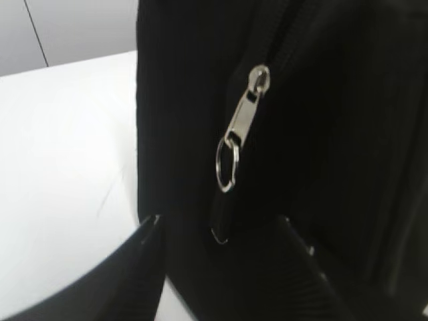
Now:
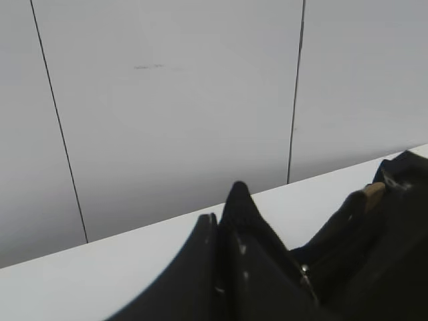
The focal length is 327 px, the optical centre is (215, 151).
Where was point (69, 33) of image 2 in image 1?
out of view
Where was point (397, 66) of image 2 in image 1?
out of view
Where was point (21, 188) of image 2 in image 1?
out of view
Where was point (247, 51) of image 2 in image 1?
out of view
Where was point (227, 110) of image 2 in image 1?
out of view
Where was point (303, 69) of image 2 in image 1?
out of view
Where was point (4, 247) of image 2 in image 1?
out of view
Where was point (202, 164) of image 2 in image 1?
out of view
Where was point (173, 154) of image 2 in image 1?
out of view
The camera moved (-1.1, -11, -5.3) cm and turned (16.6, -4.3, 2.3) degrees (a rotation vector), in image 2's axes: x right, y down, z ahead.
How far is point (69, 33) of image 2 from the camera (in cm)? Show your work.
Same point in image 1: out of view, so can't triangulate
Depth by eye ≈ 39.7 cm
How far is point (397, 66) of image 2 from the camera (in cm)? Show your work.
Same point in image 1: out of view, so can't triangulate
Depth by eye ≈ 58.6 cm
